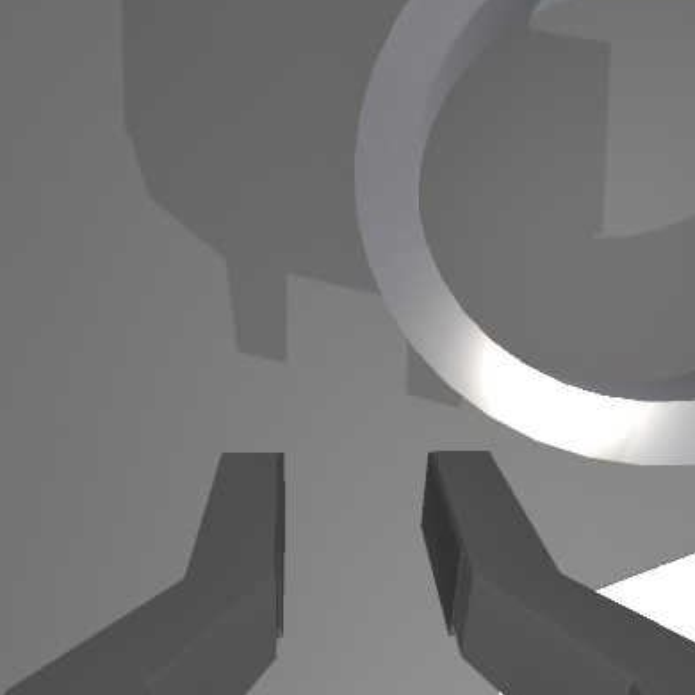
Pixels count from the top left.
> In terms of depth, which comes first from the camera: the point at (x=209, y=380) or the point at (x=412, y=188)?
The point at (x=412, y=188).
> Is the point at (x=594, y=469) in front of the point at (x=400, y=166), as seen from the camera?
No.
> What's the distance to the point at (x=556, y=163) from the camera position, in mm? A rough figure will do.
Approximately 127 millimetres.
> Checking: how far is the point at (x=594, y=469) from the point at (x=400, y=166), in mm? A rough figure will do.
Approximately 71 millimetres.
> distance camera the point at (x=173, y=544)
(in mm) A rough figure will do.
Approximately 143 millimetres.
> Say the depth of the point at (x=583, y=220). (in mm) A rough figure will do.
Approximately 127 millimetres.
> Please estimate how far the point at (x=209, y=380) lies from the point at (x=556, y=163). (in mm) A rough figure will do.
Approximately 84 millimetres.
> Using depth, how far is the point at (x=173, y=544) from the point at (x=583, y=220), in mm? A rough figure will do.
Approximately 111 millimetres.
